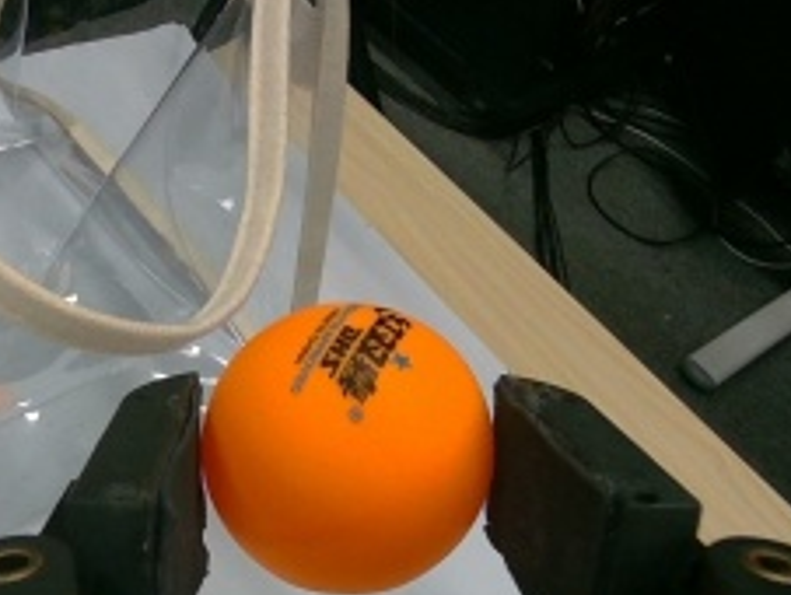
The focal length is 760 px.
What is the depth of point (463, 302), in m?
0.433
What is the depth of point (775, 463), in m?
1.235
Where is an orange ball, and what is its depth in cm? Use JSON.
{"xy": [344, 449], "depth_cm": 8.5}
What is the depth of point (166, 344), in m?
0.151
